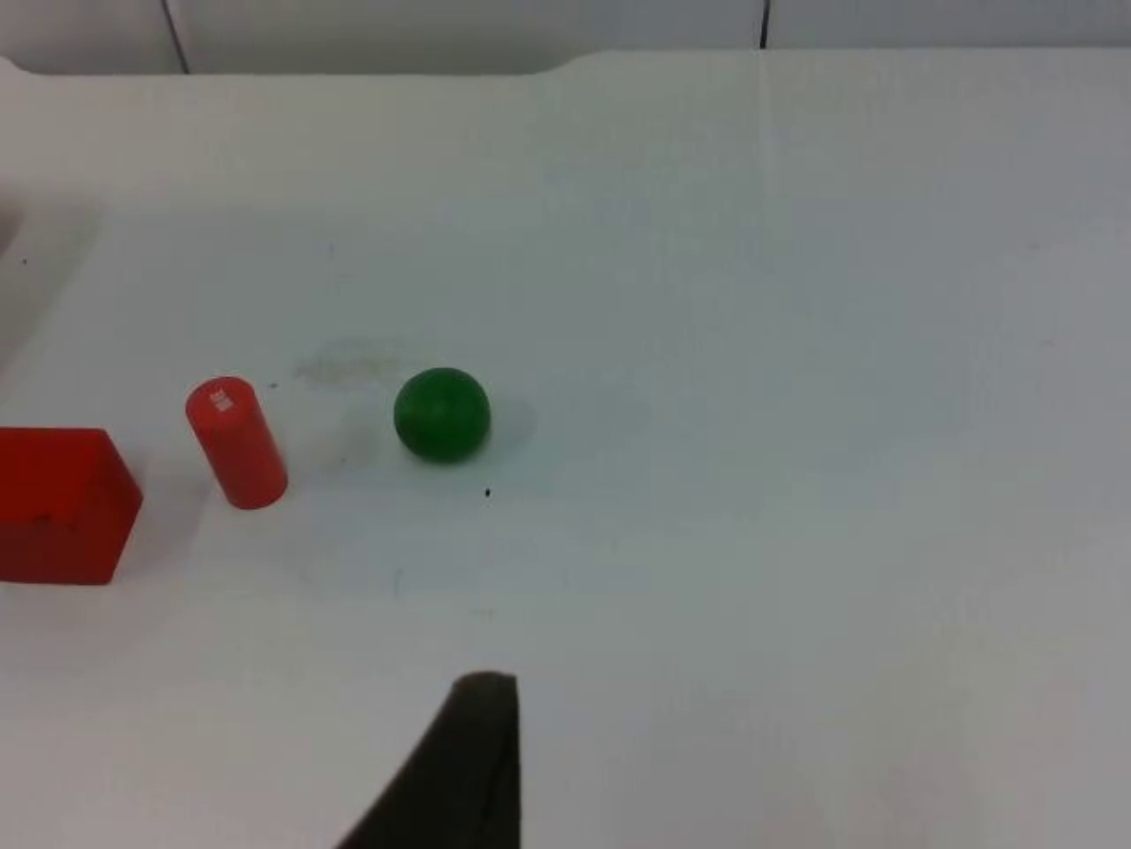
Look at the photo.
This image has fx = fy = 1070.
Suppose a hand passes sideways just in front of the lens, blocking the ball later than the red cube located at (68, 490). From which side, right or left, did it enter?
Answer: left
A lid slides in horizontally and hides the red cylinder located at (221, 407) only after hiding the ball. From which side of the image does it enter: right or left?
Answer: right
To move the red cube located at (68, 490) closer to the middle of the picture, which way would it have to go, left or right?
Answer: right
